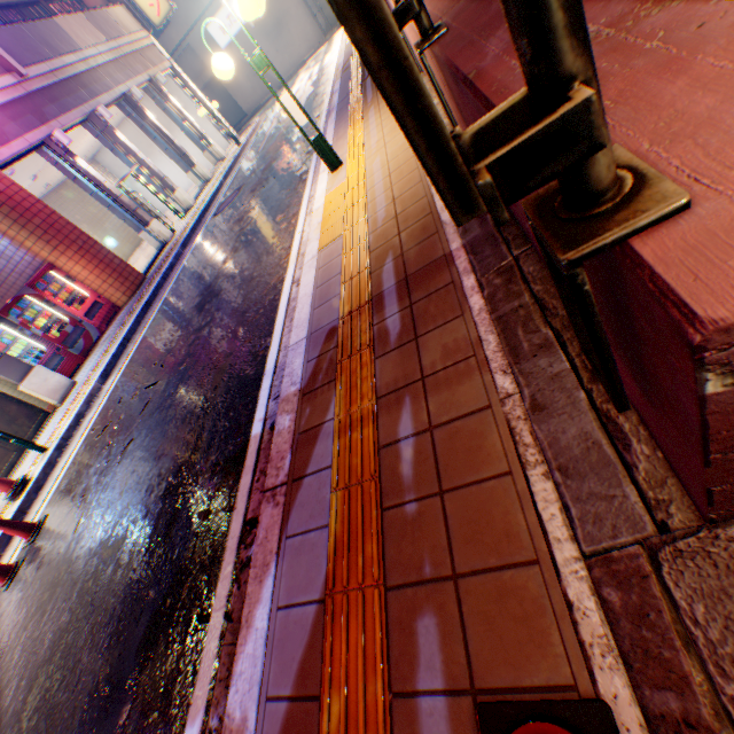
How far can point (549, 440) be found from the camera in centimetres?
152

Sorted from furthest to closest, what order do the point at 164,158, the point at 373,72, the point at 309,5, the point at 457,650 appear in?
the point at 309,5
the point at 164,158
the point at 457,650
the point at 373,72

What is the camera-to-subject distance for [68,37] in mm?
13484

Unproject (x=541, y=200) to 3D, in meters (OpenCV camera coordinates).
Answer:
(0.37, -0.35, 0.77)

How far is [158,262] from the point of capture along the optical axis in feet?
41.7

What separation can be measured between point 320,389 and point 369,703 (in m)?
1.77

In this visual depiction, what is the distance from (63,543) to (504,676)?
5.58m

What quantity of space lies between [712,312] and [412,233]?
2.91 meters

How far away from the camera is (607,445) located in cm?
135

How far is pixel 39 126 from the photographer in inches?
442

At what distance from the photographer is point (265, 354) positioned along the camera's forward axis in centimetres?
410

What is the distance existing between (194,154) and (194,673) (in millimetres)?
26317

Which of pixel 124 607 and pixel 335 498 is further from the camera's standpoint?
pixel 124 607

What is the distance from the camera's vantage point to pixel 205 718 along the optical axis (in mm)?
2029

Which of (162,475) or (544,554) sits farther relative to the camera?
(162,475)

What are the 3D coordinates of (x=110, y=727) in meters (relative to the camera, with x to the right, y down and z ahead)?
(-1.69, 2.38, 2.42)

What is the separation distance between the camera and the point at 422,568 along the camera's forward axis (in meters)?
1.56

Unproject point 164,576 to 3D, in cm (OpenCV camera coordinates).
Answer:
(-164, 170, 297)

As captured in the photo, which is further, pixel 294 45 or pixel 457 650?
pixel 294 45

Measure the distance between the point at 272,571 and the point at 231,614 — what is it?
605mm

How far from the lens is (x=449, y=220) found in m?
2.94

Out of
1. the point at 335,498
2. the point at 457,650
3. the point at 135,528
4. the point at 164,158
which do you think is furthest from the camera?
the point at 164,158

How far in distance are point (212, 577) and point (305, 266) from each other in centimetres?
315
